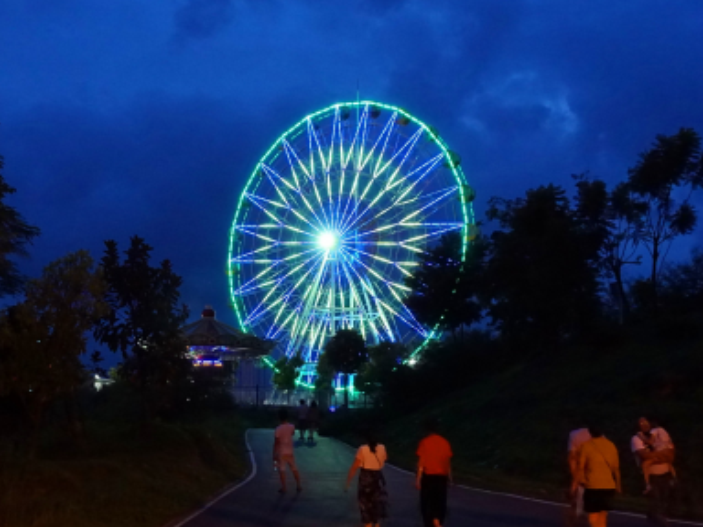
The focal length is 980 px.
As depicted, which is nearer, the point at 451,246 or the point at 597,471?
the point at 597,471

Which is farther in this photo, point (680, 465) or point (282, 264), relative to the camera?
point (282, 264)

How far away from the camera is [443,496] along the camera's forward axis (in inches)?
507

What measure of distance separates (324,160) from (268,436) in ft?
39.8

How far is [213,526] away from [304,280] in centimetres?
2667

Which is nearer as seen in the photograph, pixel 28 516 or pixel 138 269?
pixel 28 516

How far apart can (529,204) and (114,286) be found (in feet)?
79.6

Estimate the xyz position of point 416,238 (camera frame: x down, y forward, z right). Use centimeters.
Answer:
(-99, 3957, 258)

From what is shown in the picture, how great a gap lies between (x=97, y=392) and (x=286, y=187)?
21.1 meters

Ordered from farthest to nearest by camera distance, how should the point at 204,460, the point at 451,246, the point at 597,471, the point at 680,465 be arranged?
the point at 451,246 → the point at 204,460 → the point at 680,465 → the point at 597,471

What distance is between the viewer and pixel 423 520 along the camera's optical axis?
13.5 m

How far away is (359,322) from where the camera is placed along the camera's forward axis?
4216 centimetres

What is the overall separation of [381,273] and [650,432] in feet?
89.0

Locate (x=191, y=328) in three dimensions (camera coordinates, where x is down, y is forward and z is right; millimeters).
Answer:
(4148, 62115, -10220)

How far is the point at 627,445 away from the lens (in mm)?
23735

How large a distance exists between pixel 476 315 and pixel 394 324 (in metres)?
16.2

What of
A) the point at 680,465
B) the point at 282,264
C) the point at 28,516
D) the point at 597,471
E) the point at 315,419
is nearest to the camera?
the point at 597,471

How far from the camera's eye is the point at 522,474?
2430cm

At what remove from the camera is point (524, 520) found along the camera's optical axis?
49.2 ft

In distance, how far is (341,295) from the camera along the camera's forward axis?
40.8 m

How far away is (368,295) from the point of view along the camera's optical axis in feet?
133

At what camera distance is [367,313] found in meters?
41.0

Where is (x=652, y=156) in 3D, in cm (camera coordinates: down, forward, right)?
(-422, 3966, 1183)
